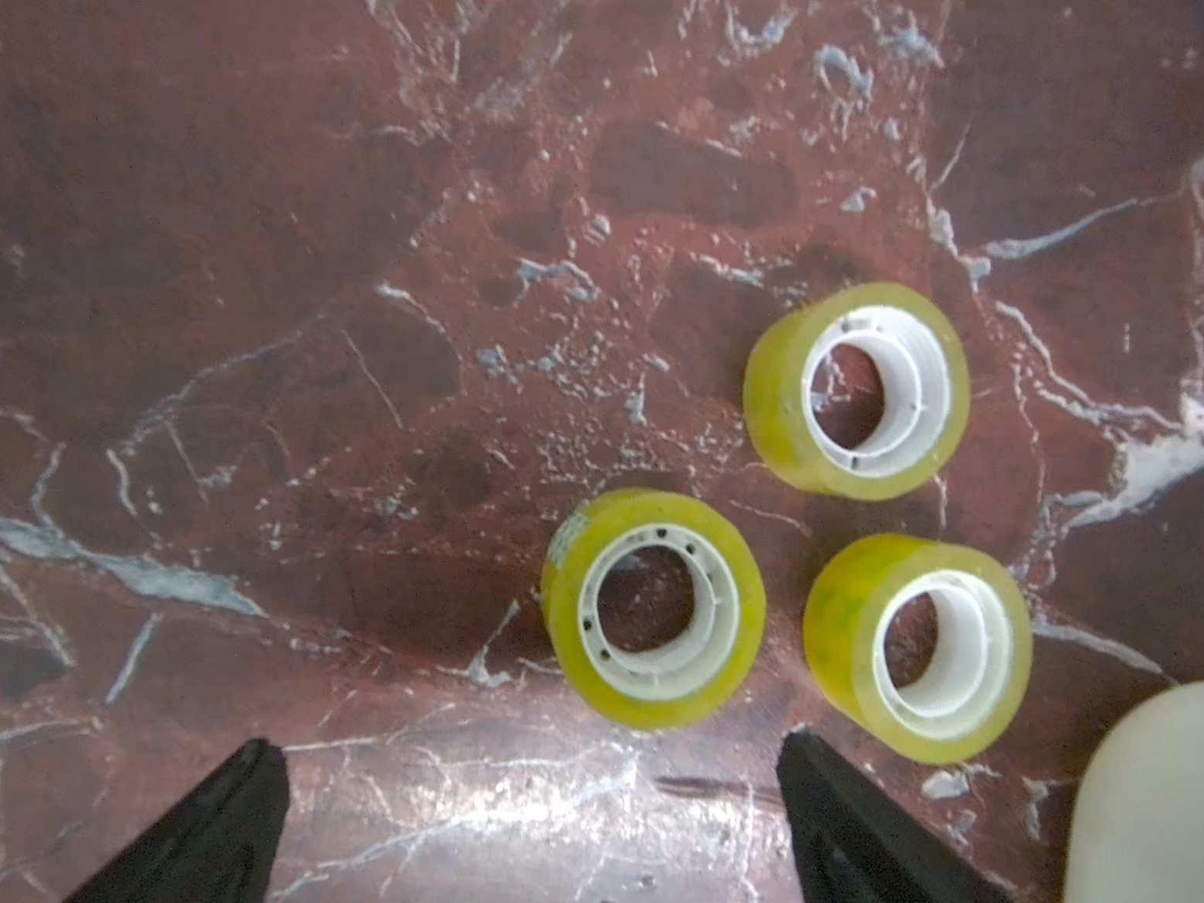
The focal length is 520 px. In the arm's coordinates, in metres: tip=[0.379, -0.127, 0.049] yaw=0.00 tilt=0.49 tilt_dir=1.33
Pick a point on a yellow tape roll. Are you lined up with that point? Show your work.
Yellow tape roll: at (886, 321)
Going straight down, the gripper lands at: (513, 684)
Offset right in the image ≈ 0.084 m
Offset up in the image ≈ 0.081 m
Image right, in the arm's axes = (cos(yaw), sin(yaw)) = (cos(0.00), sin(0.00)) = (1.000, 0.000)
Image up, in the arm's axes = (-sin(yaw), cos(yaw)) = (0.000, 1.000)
Move = offset right × image right + offset up × image up = 0.084 × (1.000, 0.000) + 0.081 × (0.000, 1.000) = (0.084, 0.081) m
Target = tip + move = (0.379, -0.127) + (0.084, 0.081) = (0.463, -0.046) m
Length of the move = √(0.084² + 0.081²) = 0.117 m
Lined up (within 0.02 m)? 0.117 ≥ 0.02, so no
